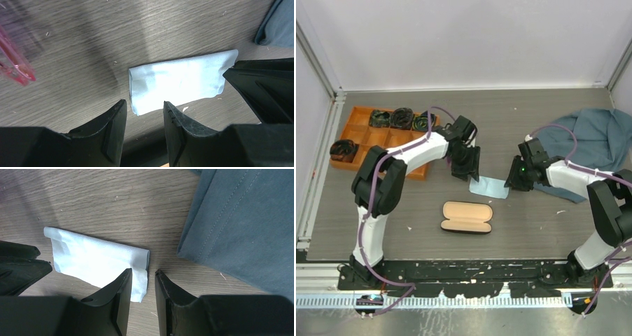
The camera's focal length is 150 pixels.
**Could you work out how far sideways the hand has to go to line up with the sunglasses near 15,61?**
left by 3.6 inches

